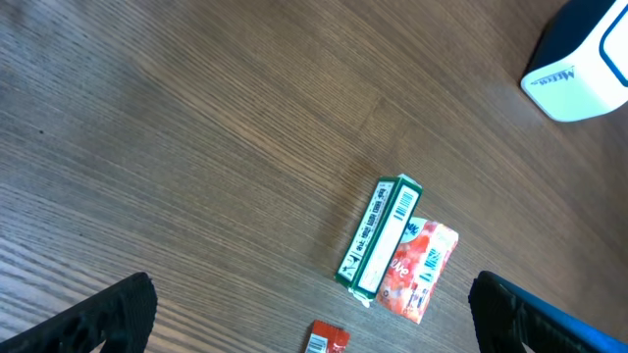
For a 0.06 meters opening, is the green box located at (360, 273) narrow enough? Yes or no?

Yes.

